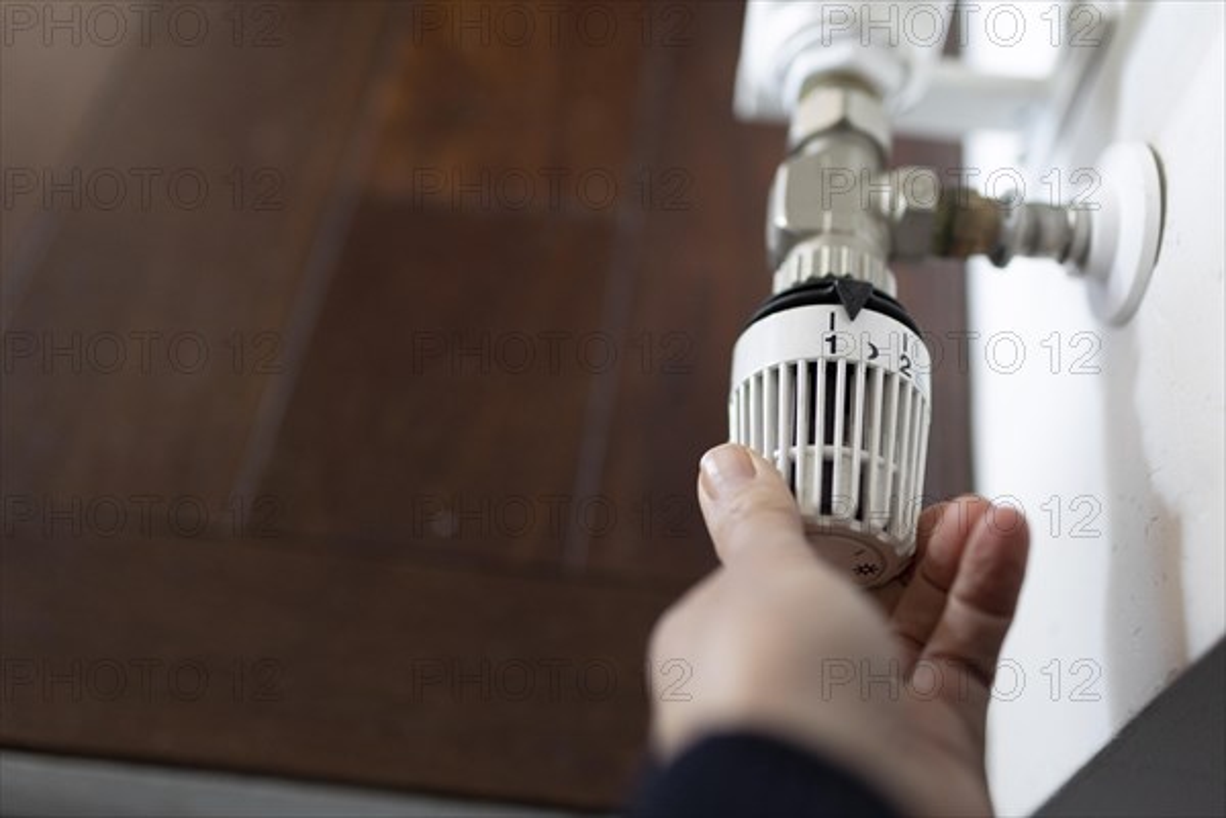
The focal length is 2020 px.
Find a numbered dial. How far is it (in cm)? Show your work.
Location: (840, 424)
Edges: (802, 299), (887, 579)
Span in pixels = √((887 − 802)² + (579 − 299)²) = 293 px
Real span ≈ 7.2 cm
Distance from the camera = focal length × real span ÷ span in pixels = 2020 × 7.2 ÷ 293 = 49.6 cm
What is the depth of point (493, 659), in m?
0.73
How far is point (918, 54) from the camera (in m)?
0.65
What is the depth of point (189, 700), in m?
0.71
